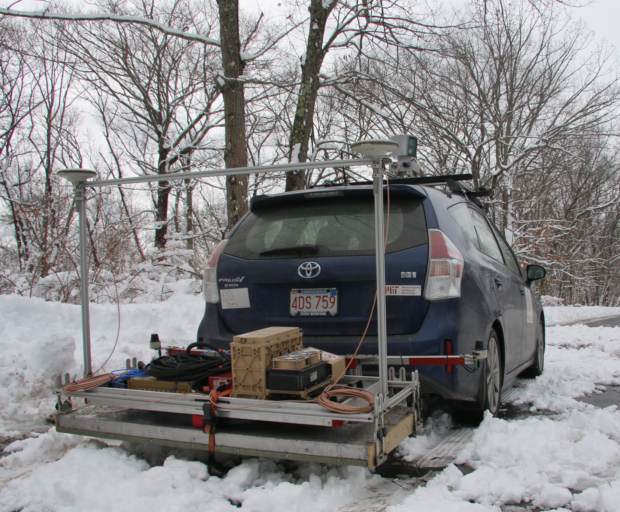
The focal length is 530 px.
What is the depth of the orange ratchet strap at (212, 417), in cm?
283.4
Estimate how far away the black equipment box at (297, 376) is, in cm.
288.3
